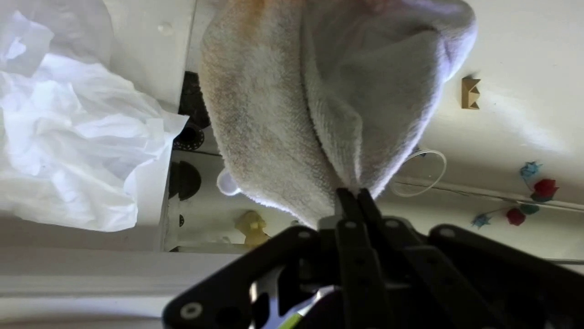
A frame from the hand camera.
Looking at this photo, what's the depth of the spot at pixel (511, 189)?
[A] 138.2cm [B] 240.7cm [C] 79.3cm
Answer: [C]
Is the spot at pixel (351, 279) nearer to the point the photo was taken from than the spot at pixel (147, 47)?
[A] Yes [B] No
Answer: [A]
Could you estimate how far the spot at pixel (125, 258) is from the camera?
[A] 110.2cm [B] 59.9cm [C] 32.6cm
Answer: [C]
